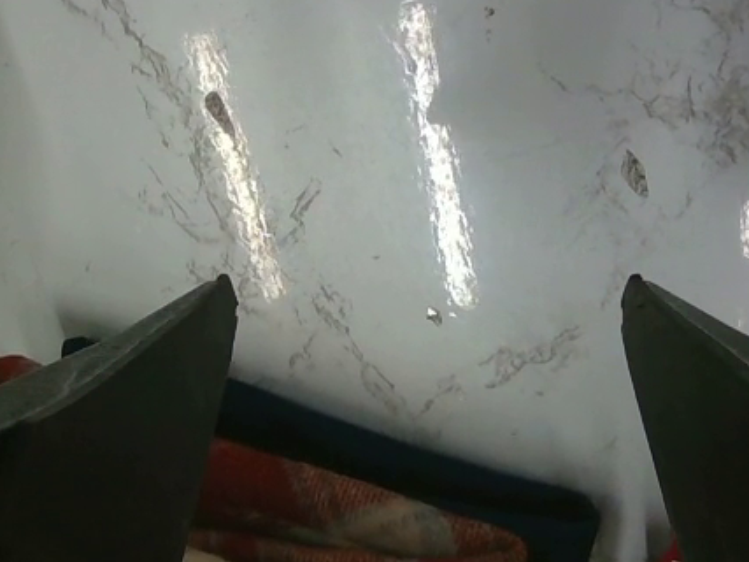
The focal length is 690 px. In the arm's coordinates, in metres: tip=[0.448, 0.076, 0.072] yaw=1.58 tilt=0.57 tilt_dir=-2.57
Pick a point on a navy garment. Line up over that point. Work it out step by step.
Navy garment: pixel (549, 517)
Where the gripper would land: (491, 201)
Offset right in the image ≈ 0.025 m
Offset up in the image ≈ -0.108 m
Image right, in the arm's axes = (cos(yaw), sin(yaw)) = (cos(1.58), sin(1.58)) = (-0.009, 1.000)
Image up, in the arm's axes = (-sin(yaw), cos(yaw)) = (-1.000, -0.009)
Move = offset right × image right + offset up × image up = 0.025 × (-0.009, 1.000) + (-0.108) × (-1.000, -0.009) = (0.108, 0.026) m
Target = tip + move = (0.448, 0.076) + (0.108, 0.026) = (0.556, 0.102) m
Distance to move = √(0.108² + 0.026²) = 0.111 m
Lined up before moving (within 0.02 m)? 0.111 ≥ 0.02, so no
